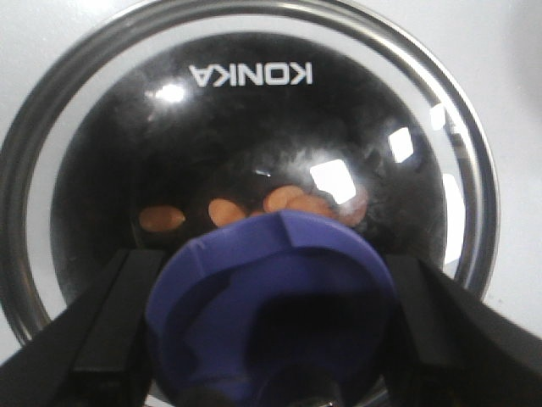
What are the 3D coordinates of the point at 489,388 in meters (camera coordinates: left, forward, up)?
(-0.037, 0.070, -0.034)

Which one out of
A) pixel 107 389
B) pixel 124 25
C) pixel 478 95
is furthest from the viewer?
pixel 478 95

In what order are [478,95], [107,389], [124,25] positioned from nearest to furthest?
[107,389] < [124,25] < [478,95]

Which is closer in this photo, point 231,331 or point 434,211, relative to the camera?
point 231,331

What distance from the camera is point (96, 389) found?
0.235 feet

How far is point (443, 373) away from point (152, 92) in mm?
143

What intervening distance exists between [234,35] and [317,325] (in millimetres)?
125

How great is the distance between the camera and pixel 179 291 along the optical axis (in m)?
0.08

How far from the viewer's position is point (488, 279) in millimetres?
187

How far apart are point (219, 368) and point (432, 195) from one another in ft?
0.42

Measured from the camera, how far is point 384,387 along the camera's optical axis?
0.510ft

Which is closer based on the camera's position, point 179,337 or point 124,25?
point 179,337

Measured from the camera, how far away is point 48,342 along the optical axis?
0.235 feet

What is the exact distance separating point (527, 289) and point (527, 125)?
0.362 feet

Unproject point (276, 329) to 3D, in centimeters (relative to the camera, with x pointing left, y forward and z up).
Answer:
(-0.1, 8.6, -3.0)

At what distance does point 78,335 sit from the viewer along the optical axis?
0.244 ft

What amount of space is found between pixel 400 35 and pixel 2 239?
0.596 ft

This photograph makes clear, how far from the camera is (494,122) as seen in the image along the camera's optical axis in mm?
276

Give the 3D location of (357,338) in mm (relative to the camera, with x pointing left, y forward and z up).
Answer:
(-18, 88, -32)

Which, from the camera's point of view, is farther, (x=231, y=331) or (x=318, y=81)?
(x=318, y=81)

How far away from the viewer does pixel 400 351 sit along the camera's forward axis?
0.09 meters

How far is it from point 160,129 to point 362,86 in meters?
0.09

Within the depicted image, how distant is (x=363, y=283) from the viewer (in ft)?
0.28
